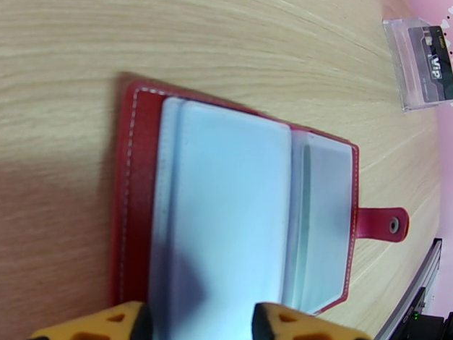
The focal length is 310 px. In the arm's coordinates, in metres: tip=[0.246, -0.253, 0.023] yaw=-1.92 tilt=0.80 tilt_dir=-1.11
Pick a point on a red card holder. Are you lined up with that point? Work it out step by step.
Red card holder: at (143, 97)
Where the gripper would land if lowered straight down: (188, 307)
Error right in the picture ~ -0.016 m
Error up in the picture ~ 0.070 m
Picture right, in the arm's axes = (cos(yaw), sin(yaw)) = (cos(-1.92), sin(-1.92)) = (-0.342, -0.940)
Picture up, in the arm's axes = (-sin(yaw), cos(yaw)) = (0.940, -0.342)
Move = error right * picture right + error up * picture up = -0.016 * (-0.342, -0.940) + 0.070 * (0.940, -0.342) = (0.071, -0.009) m
Goal = tip + move = (0.246, -0.253) + (0.071, -0.009) = (0.317, -0.262) m
Distance to move = sqrt(0.071**2 + (-0.009)**2) = 0.072 m
Lined up (within 0.02 m)? 0.072 >= 0.02, so no
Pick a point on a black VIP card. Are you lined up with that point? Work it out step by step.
Black VIP card: at (428, 43)
Where the gripper would land if lowered straight down: (188, 307)
Error right in the picture ~ 0.297 m
Error up in the picture ~ 0.200 m
Picture right, in the arm's axes = (cos(yaw), sin(yaw)) = (cos(-1.92), sin(-1.92)) = (-0.342, -0.940)
Picture up, in the arm's axes = (-sin(yaw), cos(yaw)) = (0.940, -0.342)
Move = error right * picture right + error up * picture up = 0.297 * (-0.342, -0.940) + 0.200 * (0.940, -0.342) = (0.086, -0.348) m
Goal = tip + move = (0.246, -0.253) + (0.086, -0.348) = (0.332, -0.601) m
Distance to move = sqrt(0.086**2 + (-0.348)**2) = 0.358 m
Lined up (within 0.02 m)? 0.358 >= 0.02, so no
